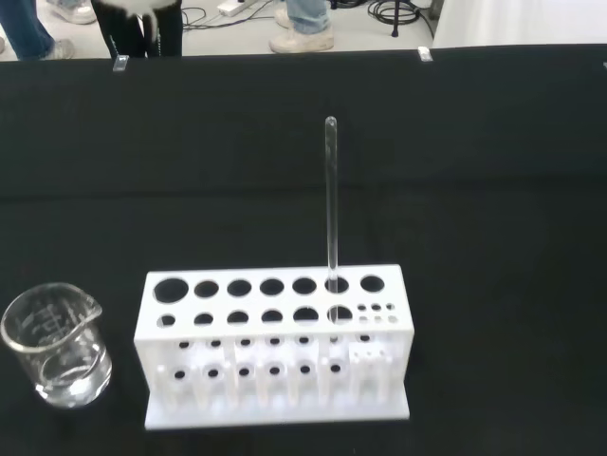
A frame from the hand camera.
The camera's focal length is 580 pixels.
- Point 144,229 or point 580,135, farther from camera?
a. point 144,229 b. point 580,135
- b
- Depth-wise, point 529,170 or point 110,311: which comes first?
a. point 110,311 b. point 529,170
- a
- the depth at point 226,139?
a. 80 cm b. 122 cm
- a
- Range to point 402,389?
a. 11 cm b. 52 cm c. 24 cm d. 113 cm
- b
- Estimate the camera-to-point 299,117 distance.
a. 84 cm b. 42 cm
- a
